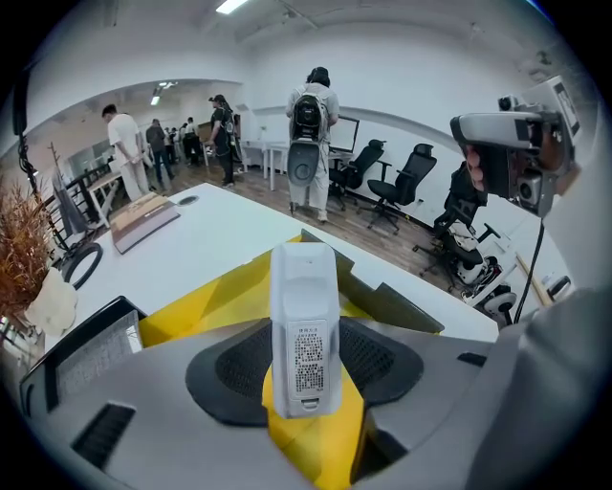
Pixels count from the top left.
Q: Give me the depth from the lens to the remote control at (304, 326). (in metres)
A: 0.1
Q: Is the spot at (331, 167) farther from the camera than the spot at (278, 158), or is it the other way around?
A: spot at (278, 158)
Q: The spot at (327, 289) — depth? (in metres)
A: 0.1
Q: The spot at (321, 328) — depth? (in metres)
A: 0.1
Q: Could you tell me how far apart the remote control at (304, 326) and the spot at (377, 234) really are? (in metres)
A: 1.9
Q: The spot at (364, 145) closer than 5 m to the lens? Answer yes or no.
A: Yes
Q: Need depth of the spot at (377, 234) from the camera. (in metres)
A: 1.7
